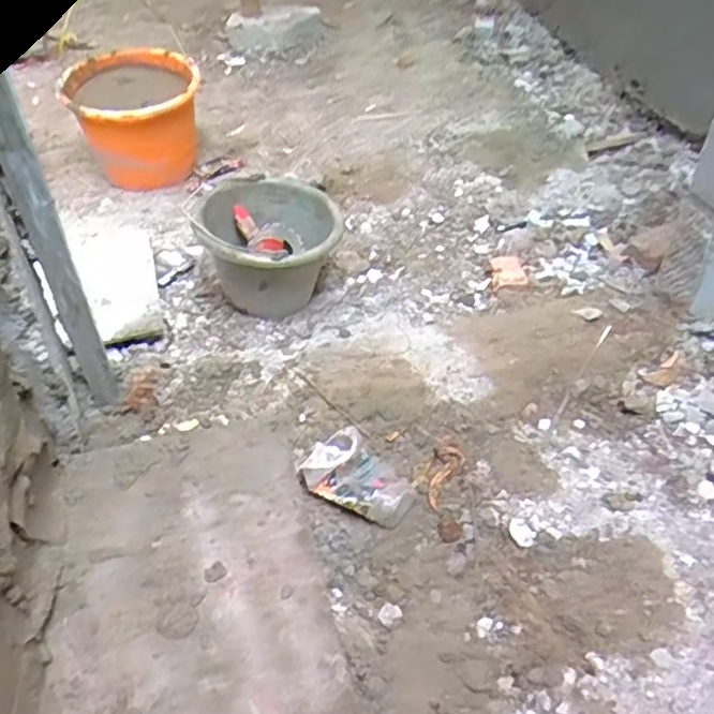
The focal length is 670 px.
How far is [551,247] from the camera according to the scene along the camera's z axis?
1.359 m

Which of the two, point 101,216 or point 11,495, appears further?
point 101,216

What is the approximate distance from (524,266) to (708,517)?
0.600 metres

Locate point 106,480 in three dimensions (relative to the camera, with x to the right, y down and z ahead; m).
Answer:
(-0.314, 0.155, 0.845)

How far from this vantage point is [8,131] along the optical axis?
2.311ft

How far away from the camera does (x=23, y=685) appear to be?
25.61 inches

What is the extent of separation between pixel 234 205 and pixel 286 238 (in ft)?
0.440

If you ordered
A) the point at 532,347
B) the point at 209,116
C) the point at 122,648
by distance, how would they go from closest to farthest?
the point at 122,648
the point at 532,347
the point at 209,116

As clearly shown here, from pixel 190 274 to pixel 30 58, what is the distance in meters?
1.103

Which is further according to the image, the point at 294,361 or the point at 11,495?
the point at 294,361

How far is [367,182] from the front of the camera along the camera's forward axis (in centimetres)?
156.2

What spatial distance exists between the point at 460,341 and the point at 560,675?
0.511m

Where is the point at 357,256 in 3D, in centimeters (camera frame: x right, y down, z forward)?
(0.1, -18.0, 120.9)

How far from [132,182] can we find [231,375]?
65.7 centimetres

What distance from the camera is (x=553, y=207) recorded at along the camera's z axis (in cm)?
142.4

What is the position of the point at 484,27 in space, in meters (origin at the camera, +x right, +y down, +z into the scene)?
(0.438, -1.137, 2.324)

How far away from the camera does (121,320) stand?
1.081 metres

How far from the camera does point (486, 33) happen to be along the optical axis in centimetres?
225.1

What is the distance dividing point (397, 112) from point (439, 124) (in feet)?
0.454

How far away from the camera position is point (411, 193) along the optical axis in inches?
59.85

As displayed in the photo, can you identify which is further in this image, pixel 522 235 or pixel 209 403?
pixel 522 235

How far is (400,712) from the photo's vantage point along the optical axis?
696mm

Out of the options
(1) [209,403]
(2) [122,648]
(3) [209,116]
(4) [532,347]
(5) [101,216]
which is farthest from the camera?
(3) [209,116]
